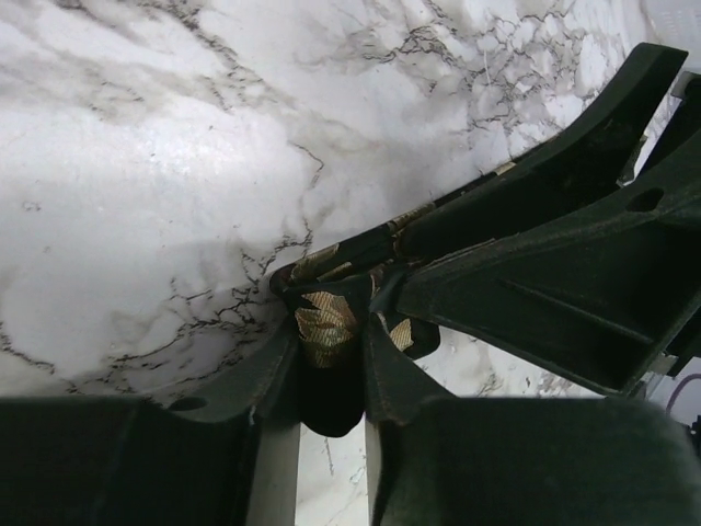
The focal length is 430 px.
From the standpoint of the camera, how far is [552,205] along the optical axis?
17.9cm

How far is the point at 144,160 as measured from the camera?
119 mm

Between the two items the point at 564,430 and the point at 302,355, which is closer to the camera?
the point at 564,430

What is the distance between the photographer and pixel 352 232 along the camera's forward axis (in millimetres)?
178

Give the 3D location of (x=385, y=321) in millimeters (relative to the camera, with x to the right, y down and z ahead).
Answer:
(11, 19, 151)

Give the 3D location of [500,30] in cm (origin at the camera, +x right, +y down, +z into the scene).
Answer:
(8.6, -14.1, 25.1)

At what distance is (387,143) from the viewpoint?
0.619ft

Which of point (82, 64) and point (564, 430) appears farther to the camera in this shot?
point (82, 64)

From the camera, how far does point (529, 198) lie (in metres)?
0.178

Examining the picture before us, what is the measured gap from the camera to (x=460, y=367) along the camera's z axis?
0.247 meters

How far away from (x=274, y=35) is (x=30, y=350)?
120 mm

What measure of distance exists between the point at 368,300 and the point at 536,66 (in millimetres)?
245

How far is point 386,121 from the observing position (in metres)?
0.188

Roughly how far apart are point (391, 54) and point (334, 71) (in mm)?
37

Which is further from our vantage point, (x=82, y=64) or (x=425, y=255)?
(x=425, y=255)

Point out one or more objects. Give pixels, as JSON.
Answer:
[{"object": "tie", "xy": [325, 312]}]

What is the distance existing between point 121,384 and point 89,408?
9.8 centimetres

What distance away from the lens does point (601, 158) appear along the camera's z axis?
16.8cm
